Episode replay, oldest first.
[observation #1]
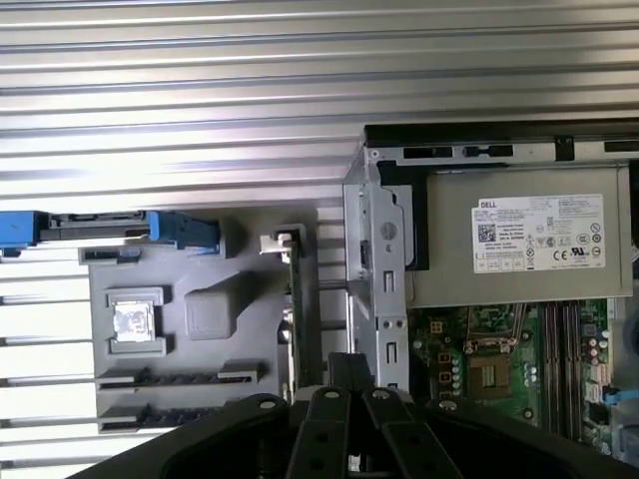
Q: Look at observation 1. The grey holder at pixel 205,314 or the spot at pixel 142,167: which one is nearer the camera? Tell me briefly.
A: Going with the grey holder at pixel 205,314.
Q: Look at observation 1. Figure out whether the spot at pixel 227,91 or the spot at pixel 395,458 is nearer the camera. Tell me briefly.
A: The spot at pixel 395,458, I think.
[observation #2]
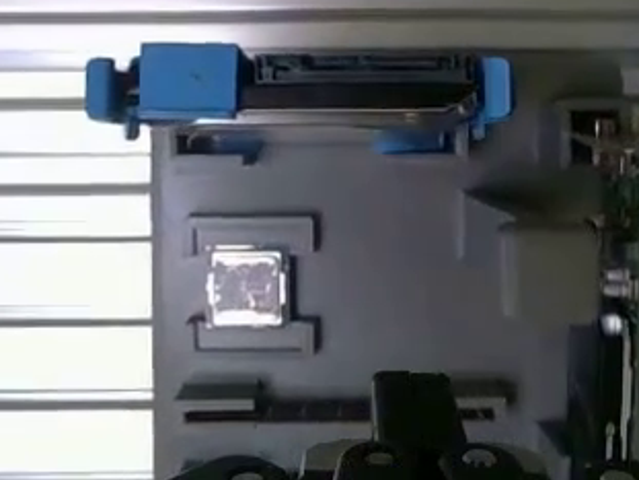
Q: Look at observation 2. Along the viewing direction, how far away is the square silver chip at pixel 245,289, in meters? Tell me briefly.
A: Depth: 0.363 metres.
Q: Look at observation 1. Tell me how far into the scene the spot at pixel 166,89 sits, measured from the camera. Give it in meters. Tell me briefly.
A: The spot at pixel 166,89 sits about 0.373 metres away.
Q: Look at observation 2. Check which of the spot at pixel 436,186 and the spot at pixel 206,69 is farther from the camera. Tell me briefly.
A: My answer is the spot at pixel 436,186.
